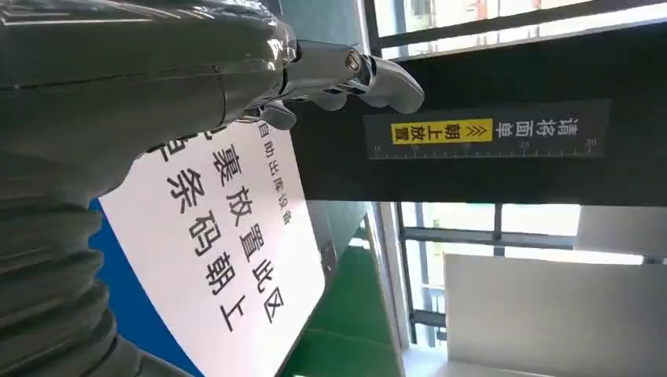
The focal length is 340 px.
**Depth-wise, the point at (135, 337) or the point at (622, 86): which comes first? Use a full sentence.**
Comparing how far the point at (135, 337) and the point at (622, 86) are from the camera, the nearer is the point at (135, 337).

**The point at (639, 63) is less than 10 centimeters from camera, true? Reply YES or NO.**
NO

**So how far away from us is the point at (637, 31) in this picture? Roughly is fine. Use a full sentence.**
In camera coordinates, the point at (637, 31) has a depth of 24 centimeters.

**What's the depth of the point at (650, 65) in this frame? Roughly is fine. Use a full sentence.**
The camera is separated from the point at (650, 65) by 24 centimeters.

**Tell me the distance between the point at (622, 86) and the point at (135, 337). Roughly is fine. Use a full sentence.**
The 3D distance between the point at (622, 86) and the point at (135, 337) comes to 39 centimeters.

